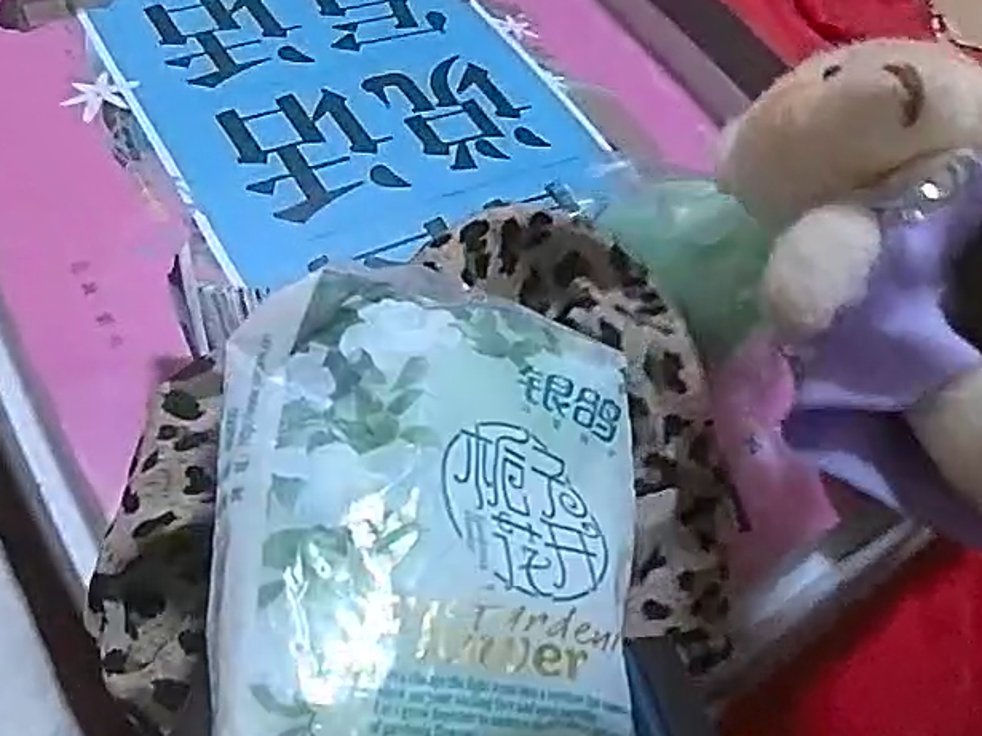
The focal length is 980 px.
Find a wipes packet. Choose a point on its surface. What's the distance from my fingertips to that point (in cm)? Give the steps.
Where the fingertips would meet: pixel (446, 655), depth ≈ 13.1 cm
Wipes packet: pixel (422, 519), depth ≈ 10.8 cm
Ahead = object depth - fingertip depth = 10.8 - 13.1 = -2.3 cm
Right of the fingertips ≈ -0.3 cm
Down from the fingertips ≈ -2.1 cm
Total distance = sqrt(ahead^2 + right^2 + down^2) = sqrt((-2.3)^2 + (-0.3)^2 + (-2.1)^2) = 3.1 cm
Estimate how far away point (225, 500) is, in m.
0.107
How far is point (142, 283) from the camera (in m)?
0.200
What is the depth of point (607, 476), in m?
0.121
